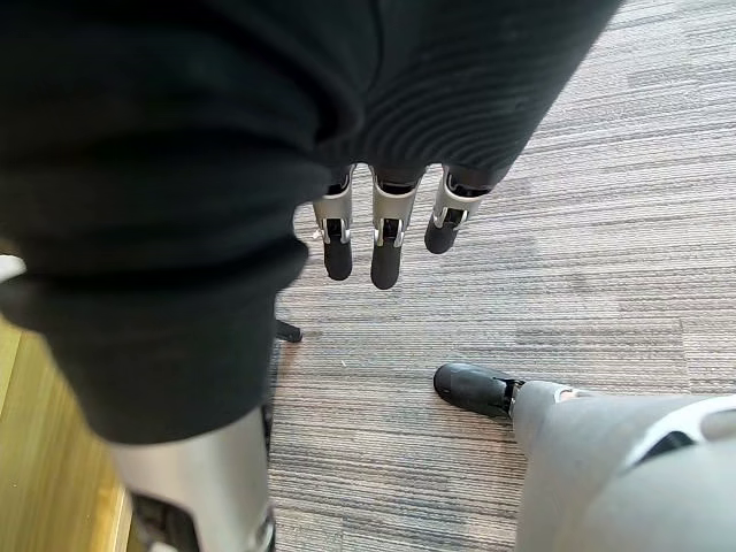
1. Pixel (391, 401) is how far from the camera? [millimetres] No need to be exact.
548 mm
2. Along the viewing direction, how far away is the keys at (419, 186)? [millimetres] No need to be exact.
not found
3. Report the depth value at pixel (399, 362). [millimetres] No need to be exact.
560 mm
4. What's the distance to the floor at (598, 230) from the camera position? [millimetres] No need to be exact.
513 mm
